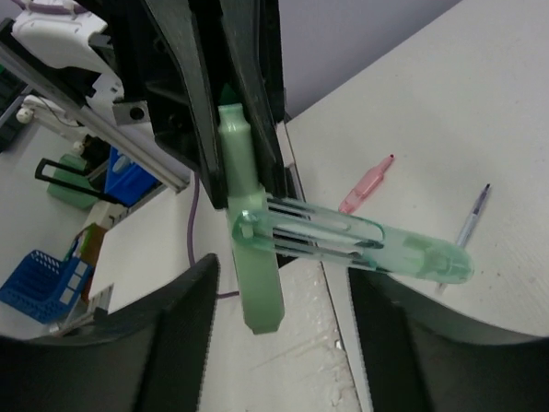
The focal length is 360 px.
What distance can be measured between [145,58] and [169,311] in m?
0.10

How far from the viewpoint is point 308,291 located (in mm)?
493

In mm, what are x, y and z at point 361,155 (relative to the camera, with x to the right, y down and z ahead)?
(140, -81, 579)

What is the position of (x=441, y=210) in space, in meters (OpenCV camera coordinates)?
(0.207, 0.006, 0.440)

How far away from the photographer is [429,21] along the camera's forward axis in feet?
2.27

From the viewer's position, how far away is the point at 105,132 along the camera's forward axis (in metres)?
0.75

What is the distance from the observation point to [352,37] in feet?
2.30

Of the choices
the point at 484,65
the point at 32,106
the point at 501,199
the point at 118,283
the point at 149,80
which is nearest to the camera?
the point at 149,80

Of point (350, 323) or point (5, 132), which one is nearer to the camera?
point (350, 323)

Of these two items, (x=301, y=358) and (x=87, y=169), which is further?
(x=87, y=169)

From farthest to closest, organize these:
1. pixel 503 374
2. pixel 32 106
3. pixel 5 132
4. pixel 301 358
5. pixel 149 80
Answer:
1. pixel 5 132
2. pixel 32 106
3. pixel 301 358
4. pixel 149 80
5. pixel 503 374

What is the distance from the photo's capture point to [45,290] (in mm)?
2203

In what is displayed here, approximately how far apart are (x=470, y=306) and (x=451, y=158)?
0.20 meters

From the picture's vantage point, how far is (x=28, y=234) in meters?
2.48

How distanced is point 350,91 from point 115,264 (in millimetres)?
672

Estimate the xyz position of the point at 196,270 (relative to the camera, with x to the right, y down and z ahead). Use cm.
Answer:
(-2.7, 2.2, 12.6)

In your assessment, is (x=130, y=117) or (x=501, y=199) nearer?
(x=130, y=117)

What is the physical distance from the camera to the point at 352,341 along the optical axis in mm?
421

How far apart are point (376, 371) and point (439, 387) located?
45 mm

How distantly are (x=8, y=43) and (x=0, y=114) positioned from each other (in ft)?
2.13

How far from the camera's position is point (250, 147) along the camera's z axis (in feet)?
0.34

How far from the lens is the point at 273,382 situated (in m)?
0.45

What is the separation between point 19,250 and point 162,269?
7.141 feet
